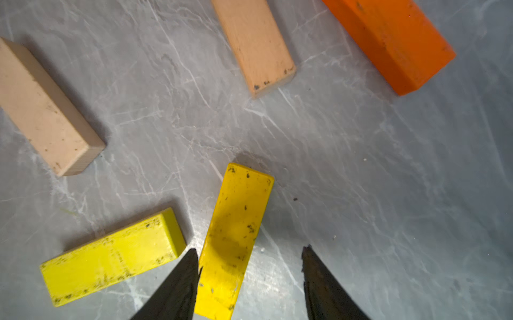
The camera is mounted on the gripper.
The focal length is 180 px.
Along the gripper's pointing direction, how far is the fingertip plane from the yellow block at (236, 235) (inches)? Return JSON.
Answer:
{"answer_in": 0.6}
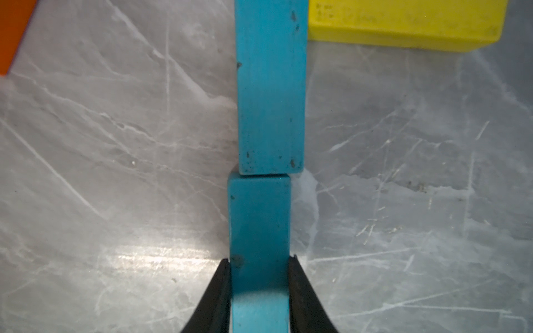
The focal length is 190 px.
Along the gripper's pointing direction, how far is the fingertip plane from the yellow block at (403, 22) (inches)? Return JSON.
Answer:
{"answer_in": 1.3}
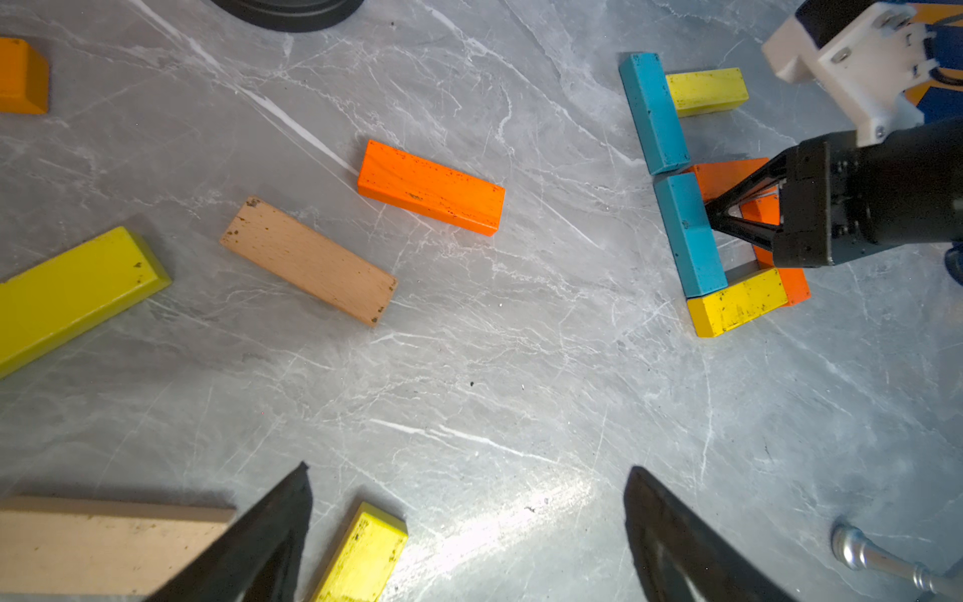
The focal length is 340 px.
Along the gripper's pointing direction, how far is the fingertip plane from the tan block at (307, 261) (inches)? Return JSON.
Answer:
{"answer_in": 4.2}
